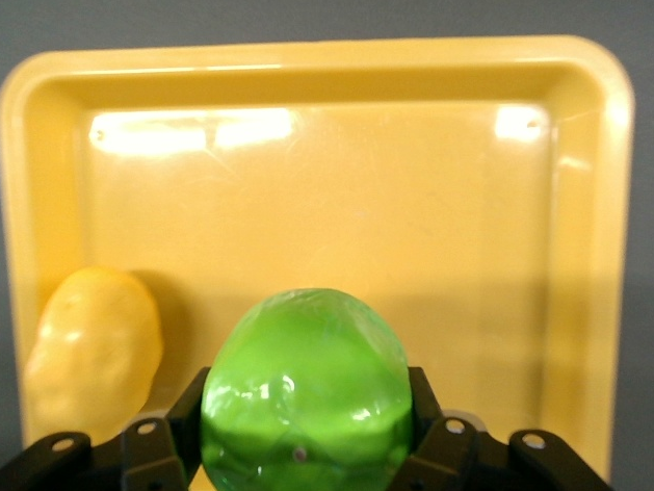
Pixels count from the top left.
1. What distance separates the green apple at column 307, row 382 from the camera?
It's about 12.4 cm away.
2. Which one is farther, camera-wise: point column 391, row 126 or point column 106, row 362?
point column 391, row 126
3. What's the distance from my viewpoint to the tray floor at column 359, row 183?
Maybe 23.6 cm.
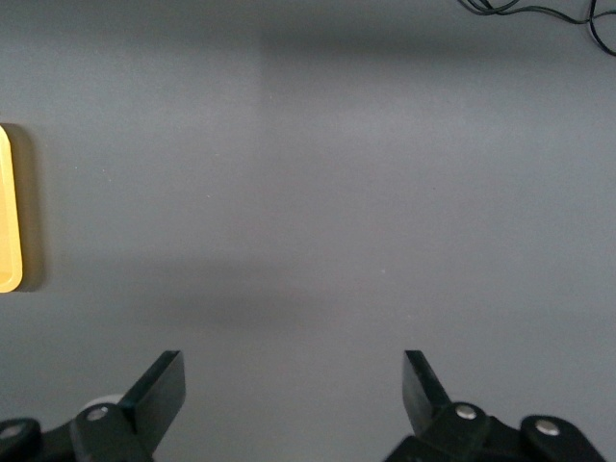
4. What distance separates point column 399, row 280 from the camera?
It's about 58.1 cm away.
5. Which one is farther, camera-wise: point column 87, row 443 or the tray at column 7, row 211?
the tray at column 7, row 211
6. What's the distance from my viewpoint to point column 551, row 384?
Maybe 60.5 cm.
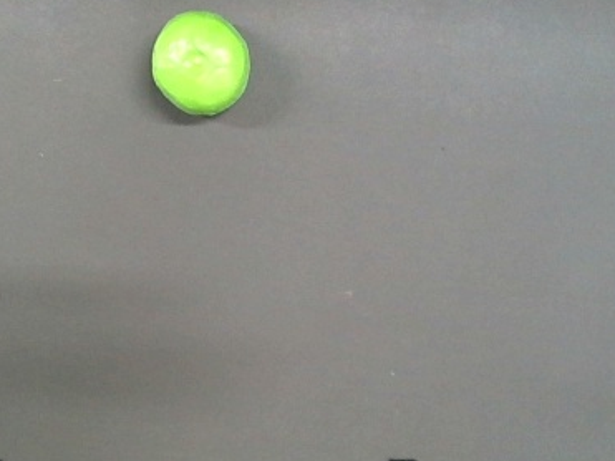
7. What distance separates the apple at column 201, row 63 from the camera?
It's about 46.1 cm away.
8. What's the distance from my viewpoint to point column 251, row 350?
Maybe 57.5 cm.
